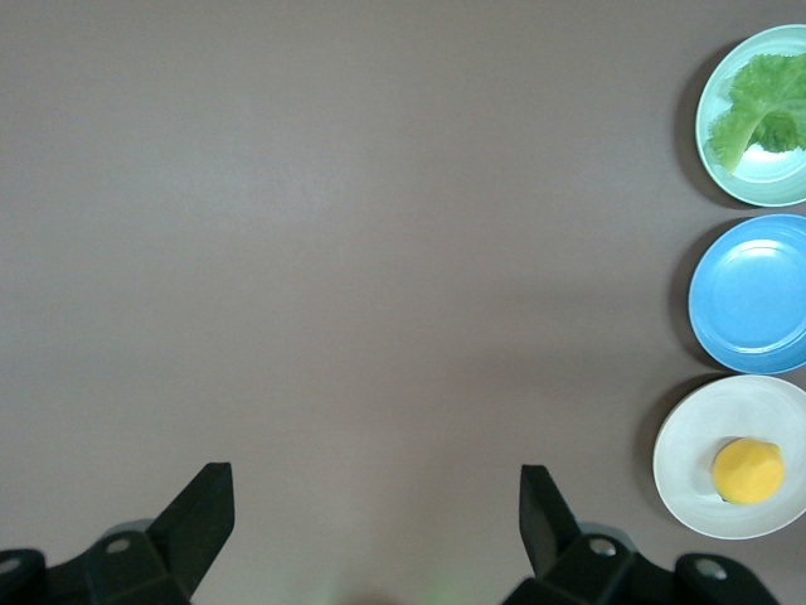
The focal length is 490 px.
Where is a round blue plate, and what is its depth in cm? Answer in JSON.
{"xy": [748, 282], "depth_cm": 60.5}
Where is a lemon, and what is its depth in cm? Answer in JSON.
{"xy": [748, 466], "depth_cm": 60.2}
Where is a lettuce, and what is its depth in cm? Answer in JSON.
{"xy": [765, 116], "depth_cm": 56.3}
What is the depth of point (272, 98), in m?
0.585
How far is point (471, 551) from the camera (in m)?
0.674
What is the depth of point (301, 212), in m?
0.605
